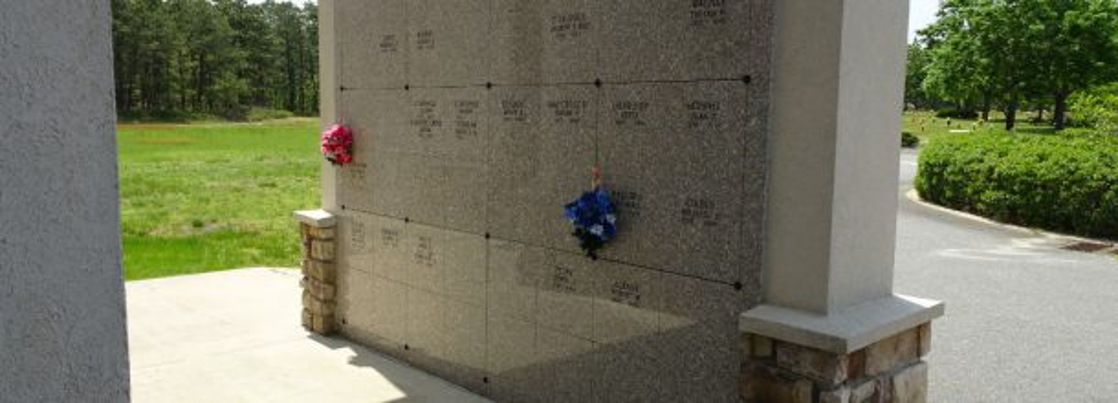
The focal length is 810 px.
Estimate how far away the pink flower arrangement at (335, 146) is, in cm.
550.8
